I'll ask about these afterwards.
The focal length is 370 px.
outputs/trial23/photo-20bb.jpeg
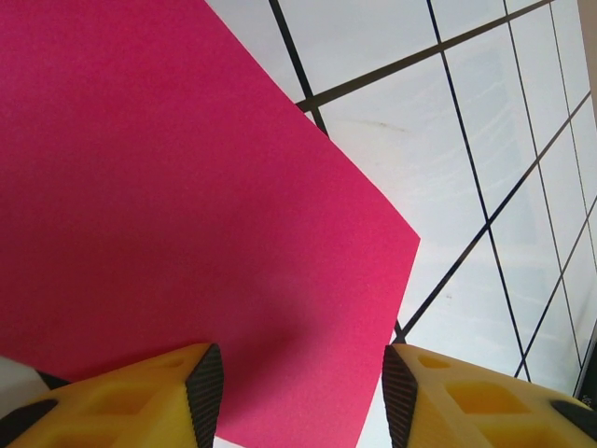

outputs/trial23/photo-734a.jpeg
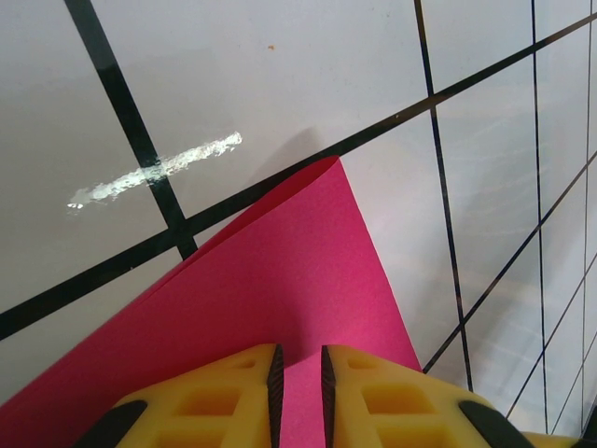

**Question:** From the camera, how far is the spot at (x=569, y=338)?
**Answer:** 303 millimetres.

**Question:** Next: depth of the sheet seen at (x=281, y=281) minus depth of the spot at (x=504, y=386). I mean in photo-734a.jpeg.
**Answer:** -125 millimetres.

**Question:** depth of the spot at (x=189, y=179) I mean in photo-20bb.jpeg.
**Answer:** 96 millimetres.

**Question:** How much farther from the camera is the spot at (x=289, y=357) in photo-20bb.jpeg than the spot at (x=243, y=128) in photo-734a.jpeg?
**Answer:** 32 millimetres.

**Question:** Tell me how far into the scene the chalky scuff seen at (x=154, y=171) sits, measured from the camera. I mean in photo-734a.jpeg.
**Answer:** 71 millimetres.

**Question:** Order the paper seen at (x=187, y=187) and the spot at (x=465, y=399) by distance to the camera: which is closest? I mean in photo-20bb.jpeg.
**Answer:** The spot at (x=465, y=399).

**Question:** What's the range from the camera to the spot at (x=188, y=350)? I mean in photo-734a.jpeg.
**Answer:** 76 millimetres.

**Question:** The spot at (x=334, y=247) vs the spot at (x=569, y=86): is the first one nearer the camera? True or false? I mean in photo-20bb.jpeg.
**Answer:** True.

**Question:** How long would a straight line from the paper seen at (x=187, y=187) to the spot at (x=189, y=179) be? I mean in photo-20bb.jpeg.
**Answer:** 2 millimetres.

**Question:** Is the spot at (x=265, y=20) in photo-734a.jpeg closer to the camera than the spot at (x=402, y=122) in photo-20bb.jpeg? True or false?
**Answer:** True.

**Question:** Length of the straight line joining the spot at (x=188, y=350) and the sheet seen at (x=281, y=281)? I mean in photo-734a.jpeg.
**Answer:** 26 millimetres.

